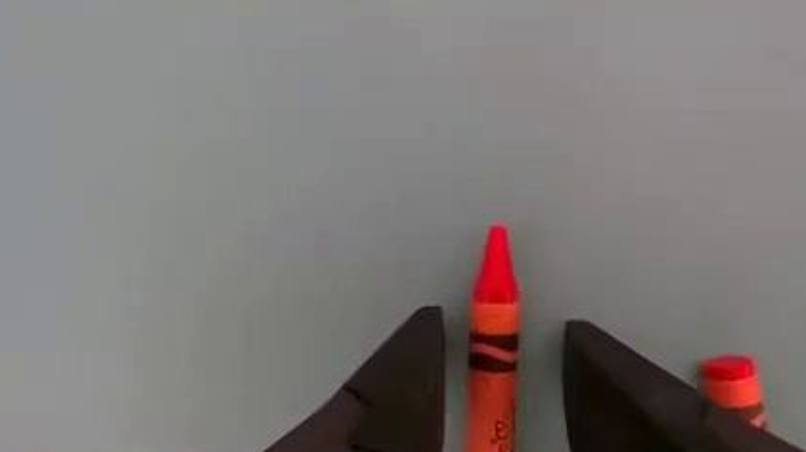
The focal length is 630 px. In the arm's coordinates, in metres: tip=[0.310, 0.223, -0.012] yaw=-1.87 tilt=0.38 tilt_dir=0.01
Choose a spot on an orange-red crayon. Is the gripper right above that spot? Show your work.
Orange-red crayon: at (492, 395)
Going straight down, the gripper lands at: (520, 347)
Error right in the picture ~ -0.004 m
Error up in the picture ~ -0.005 m
Picture right, in the arm's axes = (cos(yaw), sin(yaw)) = (cos(-1.87), sin(-1.87)) = (-0.295, -0.956)
Picture up, in the arm's axes = (-sin(yaw), cos(yaw)) = (0.956, -0.295)
Move = error right * picture right + error up * picture up = -0.004 * (-0.295, -0.956) + (-0.005) * (0.956, -0.295) = (-0.004, 0.005) m
Target = tip + move = (0.310, 0.223) + (-0.004, 0.005) = (0.306, 0.228) m
Distance to move = sqrt((-0.004)**2 + 0.005**2) = 0.006 m
Lined up (within 0.02 m)? 0.006 < 0.02, so yes
